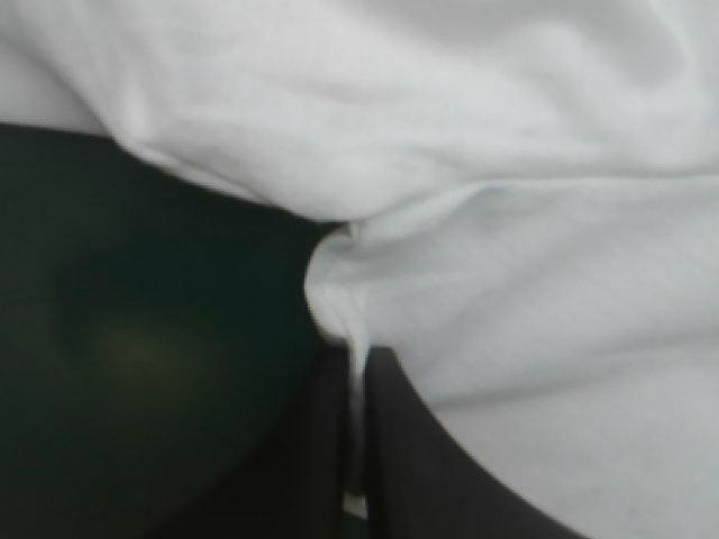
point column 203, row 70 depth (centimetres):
9.7
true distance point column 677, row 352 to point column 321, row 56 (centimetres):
10.1
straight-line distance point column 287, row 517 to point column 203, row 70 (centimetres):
7.2
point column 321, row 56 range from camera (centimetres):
9.8
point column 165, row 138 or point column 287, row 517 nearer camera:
point column 287, row 517
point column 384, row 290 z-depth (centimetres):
11.6
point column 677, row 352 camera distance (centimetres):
12.6
